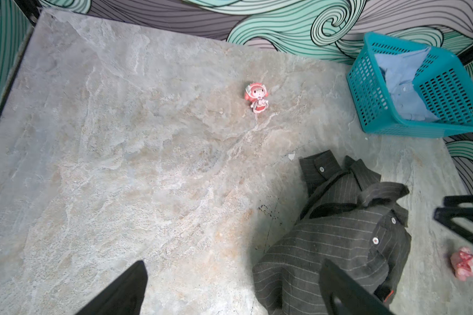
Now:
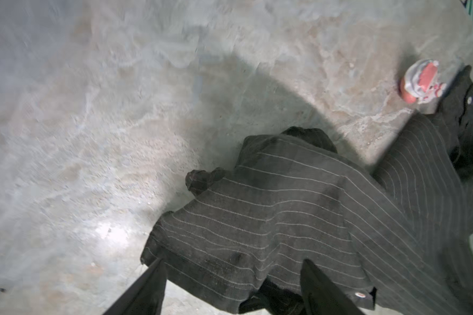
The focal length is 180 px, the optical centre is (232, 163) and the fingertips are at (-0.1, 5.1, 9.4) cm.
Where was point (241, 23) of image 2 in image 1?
[143, 129]
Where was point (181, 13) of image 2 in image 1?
[108, 142]
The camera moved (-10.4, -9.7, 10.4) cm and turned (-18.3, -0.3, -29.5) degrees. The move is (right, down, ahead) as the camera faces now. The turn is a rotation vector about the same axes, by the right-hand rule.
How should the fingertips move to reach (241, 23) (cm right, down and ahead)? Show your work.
In image 1: (143, 129)
Lens distortion: small
With the camera's turn undone = (143, 129) rotated by (18.3, 0.3, 29.5) degrees = (178, 17)
Parallax in x = 178 - 241 = -63 px
Pixels from centre = 178 - 232 = -54 px
Depth = (focal length * move right - pixels from centre * move ahead) / parallax = (180 * (-10.4) - (-54) * 10.4) / (-63) = (-1872 - (-561.6)) / (-63) = -1310.4 / (-63) = 20.8 cm
Right of the camera ~ 1.0 cm
Down from the camera ~ -15.1 cm
Offset = (right, down, depth) - fingertips = (1.0, -15.1, 20.8) - (-0.1, 5.1, 9.4) = (1.1, -20.2, 11.4) cm
Between the fingers? no
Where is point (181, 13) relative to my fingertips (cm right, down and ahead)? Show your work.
In image 1: (108, 142)
Lens distortion: small
With the camera's turn undone = (108, 142) rotated by (18.3, 0.3, 29.5) degrees = (136, 11)
Parallax in x = 136 - 181 = -45 px
Pixels from centre = 136 - 232 = -96 px
Depth = (focal length * move right - pixels from centre * move ahead) / parallax = (180 * (-10.4) - (-96) * 10.4) / (-45) = (-1872 - (-998.4)) / (-45) = -873.6 / (-45) = 19.4 cm
Right of the camera ~ -5.5 cm
Down from the camera ~ -15.2 cm
Offset = (right, down, depth) - fingertips = (-5.5, -15.2, 19.4) - (-0.1, 5.1, 9.4) = (-5.4, -20.3, 10.0) cm
Between the fingers? no
